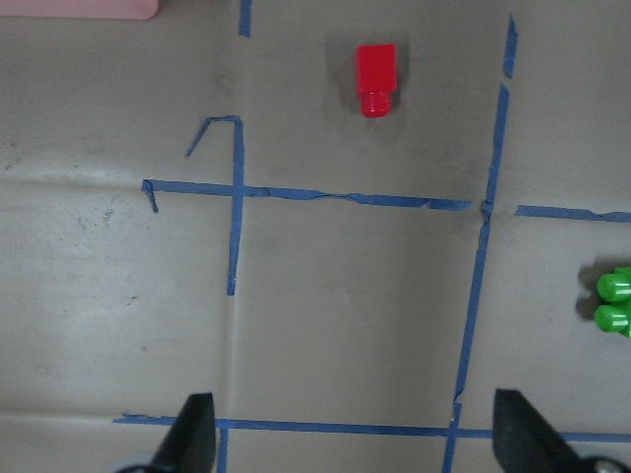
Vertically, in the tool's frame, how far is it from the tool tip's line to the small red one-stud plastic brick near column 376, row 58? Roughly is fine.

7 in up

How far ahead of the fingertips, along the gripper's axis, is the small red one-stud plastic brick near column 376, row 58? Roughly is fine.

~9 in

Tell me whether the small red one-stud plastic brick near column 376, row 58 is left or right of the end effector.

right

